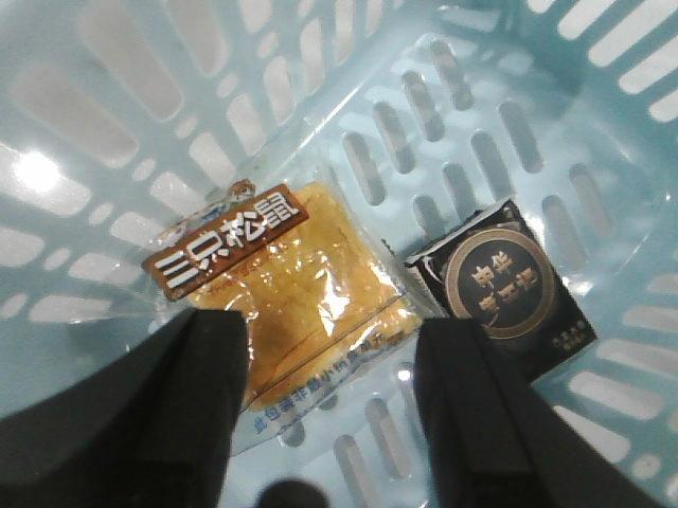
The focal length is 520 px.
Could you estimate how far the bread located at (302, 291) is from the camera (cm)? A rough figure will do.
Around 20 centimeters
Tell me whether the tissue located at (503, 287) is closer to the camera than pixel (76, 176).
Nope
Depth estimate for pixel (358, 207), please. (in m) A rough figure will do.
Around 0.25 meters
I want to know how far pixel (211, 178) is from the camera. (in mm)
Around 221 millimeters
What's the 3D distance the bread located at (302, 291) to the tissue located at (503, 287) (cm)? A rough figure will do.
Around 9 centimeters
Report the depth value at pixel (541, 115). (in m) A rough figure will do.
Around 0.26 meters
